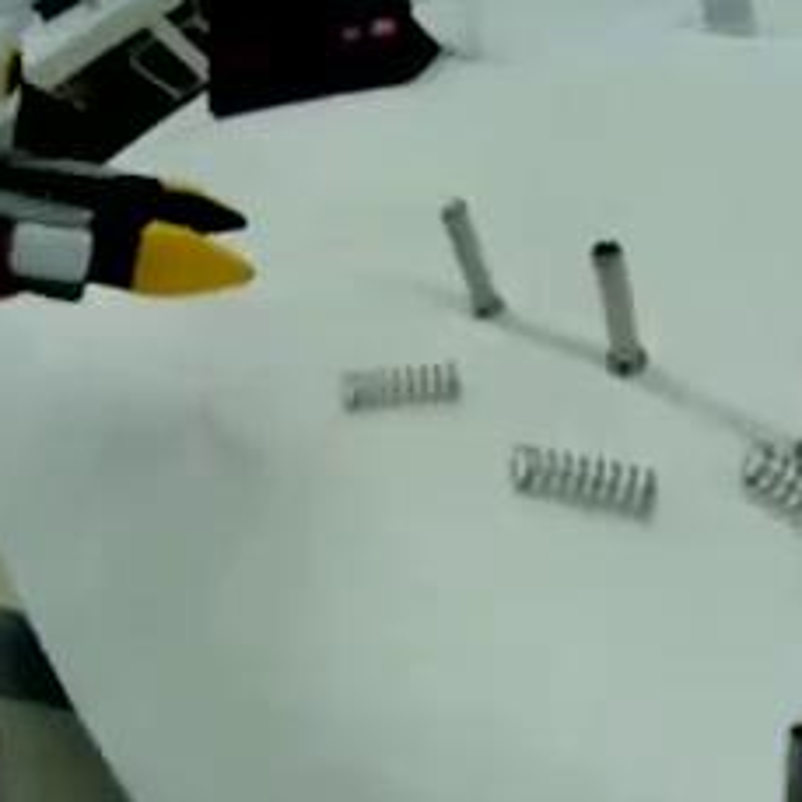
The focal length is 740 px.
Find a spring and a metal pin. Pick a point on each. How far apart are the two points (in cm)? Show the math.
Spring: pixel (548, 471), depth ≈ 25.5 cm
Metal pin: pixel (628, 355), depth ≈ 27.7 cm
Gap in the image plane ≈ 5.6 cm
Depth gap = 27.7 - 25.5 = 2.2 cm
Straight-line distance = sqrt(gap in the image plane^2 + depth gap^2) = sqrt(5.6^2 + 2.2^2) = 6.0 cm
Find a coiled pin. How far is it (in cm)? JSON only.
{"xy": [775, 471], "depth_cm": 22.4}
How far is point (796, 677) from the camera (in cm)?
18.0
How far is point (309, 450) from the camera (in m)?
0.314
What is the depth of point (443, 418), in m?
0.301
